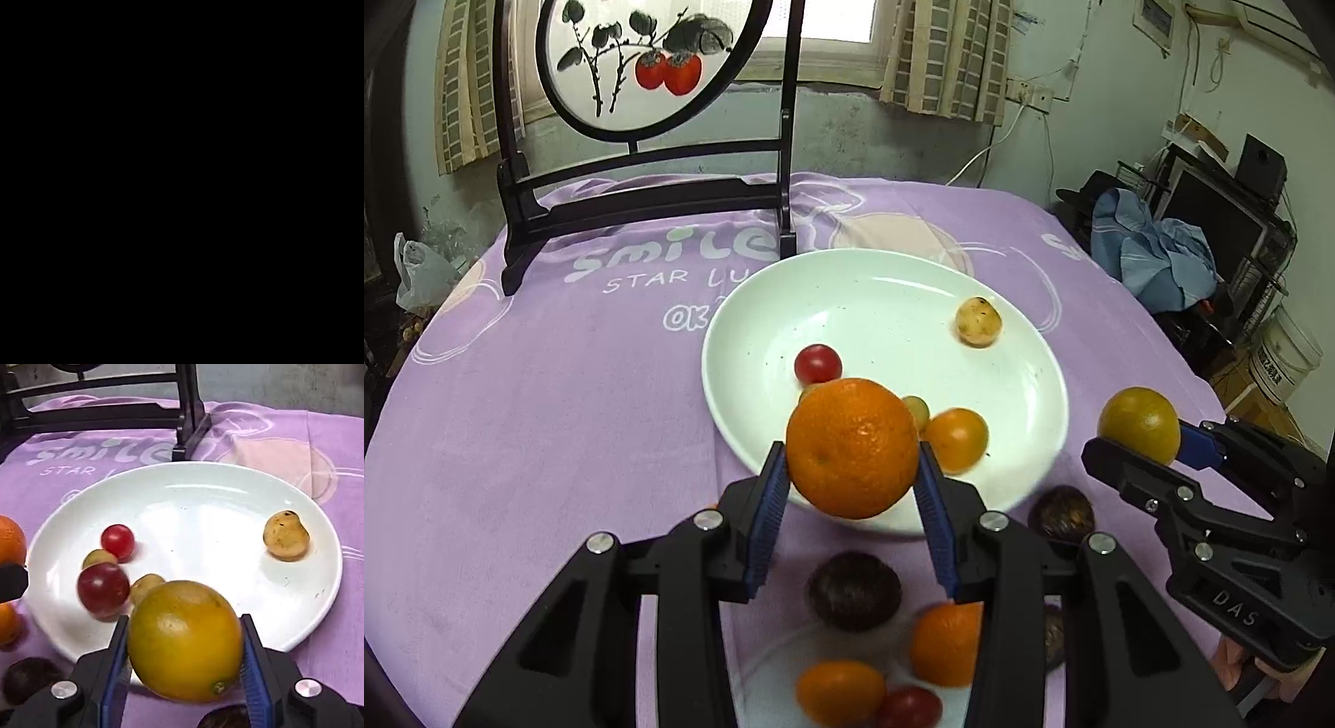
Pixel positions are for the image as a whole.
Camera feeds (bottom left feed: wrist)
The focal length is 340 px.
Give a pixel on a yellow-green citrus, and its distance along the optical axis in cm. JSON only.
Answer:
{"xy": [185, 640], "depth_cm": 9.6}

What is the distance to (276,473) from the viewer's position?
0.365 m

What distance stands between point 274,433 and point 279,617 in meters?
0.306

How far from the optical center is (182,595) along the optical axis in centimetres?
10.5

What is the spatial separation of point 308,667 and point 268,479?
19.5 centimetres

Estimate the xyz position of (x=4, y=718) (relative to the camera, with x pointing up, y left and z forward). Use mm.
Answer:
(-43, 45, 69)

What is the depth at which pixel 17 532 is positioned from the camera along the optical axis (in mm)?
166

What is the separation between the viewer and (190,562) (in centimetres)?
28.5

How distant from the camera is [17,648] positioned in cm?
23.4

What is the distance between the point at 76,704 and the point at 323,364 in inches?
41.68

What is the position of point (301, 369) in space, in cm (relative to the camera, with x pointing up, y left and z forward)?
(52.8, -35.7, 87.9)

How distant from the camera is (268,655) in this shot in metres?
0.093

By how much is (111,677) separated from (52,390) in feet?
1.696

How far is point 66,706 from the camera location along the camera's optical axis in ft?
0.230

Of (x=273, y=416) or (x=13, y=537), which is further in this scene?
(x=273, y=416)

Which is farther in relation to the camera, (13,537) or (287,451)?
(287,451)

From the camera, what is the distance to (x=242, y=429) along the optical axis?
479mm
